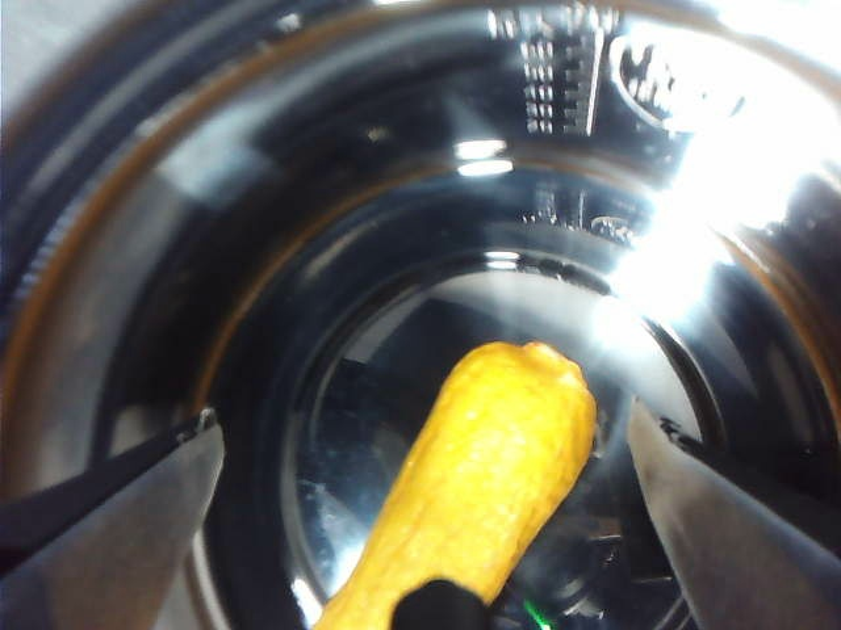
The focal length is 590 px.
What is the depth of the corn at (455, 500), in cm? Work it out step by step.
Actual size ≈ 3.8 cm
Endpoints: (401, 471), (531, 541)
Size in the image = sqrt((531 - 401)^2 + (541 - 471)^2) = 148 px
Depth = focal length * actual size / size in the image = 590 * 3.8 / 148 = 15.1 cm
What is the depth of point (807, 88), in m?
0.109
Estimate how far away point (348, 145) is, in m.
0.160
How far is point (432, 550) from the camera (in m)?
0.141
